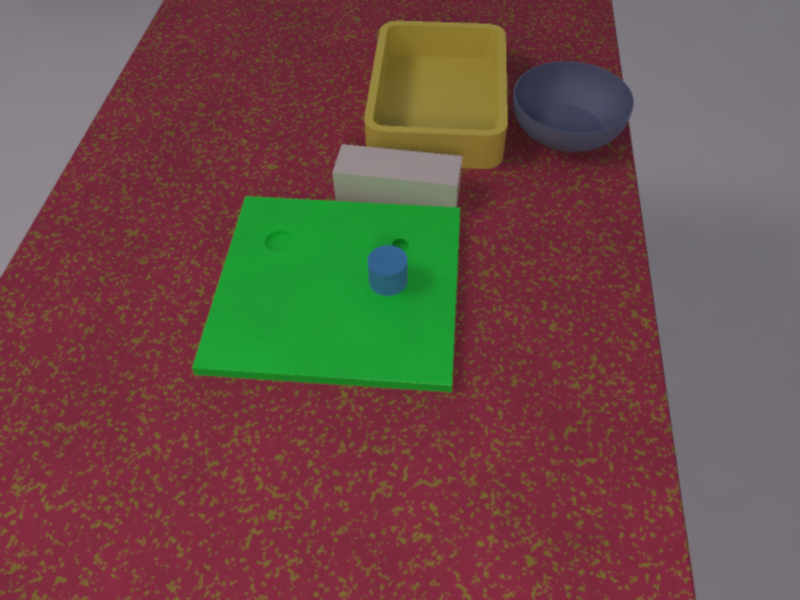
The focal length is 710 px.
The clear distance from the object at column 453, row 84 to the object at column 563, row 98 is 0.6 cm.
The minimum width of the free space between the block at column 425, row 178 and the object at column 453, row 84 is 1.7 cm.
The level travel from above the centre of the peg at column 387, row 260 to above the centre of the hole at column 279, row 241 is 10.2 cm.
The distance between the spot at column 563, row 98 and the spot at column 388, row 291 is 30.9 cm.
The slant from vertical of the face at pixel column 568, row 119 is 90 degrees.
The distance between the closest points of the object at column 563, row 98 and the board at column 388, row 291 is 10.7 cm.
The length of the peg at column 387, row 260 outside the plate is 2.5 cm.
